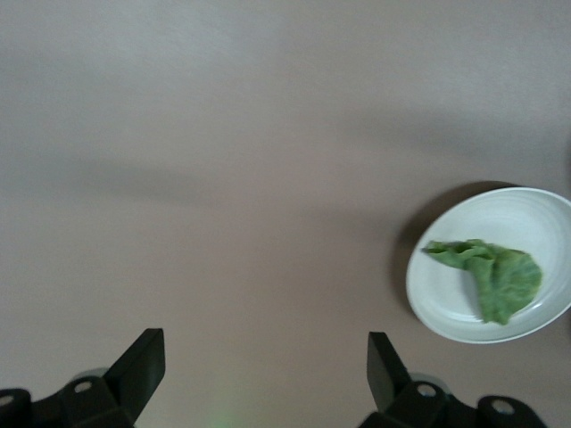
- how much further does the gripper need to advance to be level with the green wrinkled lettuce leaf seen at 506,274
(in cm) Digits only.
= 22.0
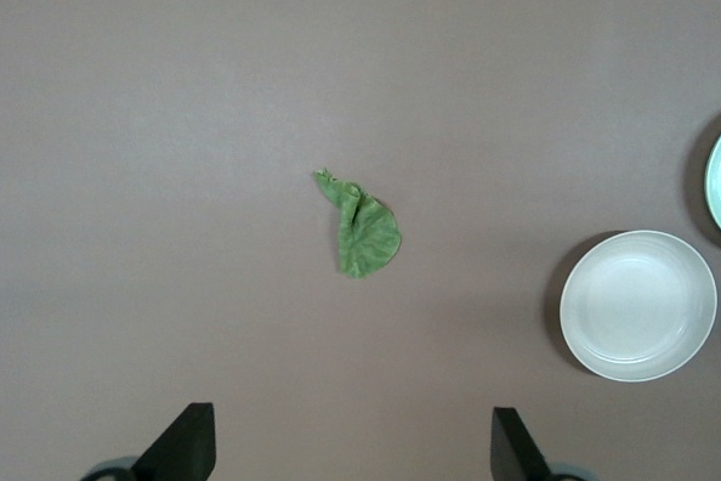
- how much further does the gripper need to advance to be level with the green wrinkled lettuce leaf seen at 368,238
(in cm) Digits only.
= 44.3
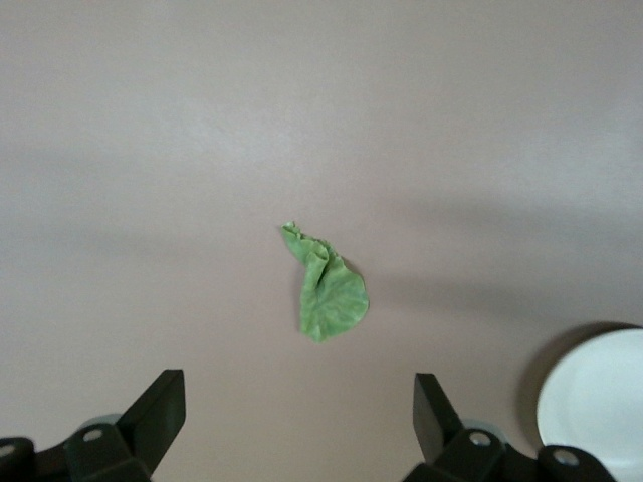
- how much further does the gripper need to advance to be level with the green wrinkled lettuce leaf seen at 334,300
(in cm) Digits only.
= 28.8
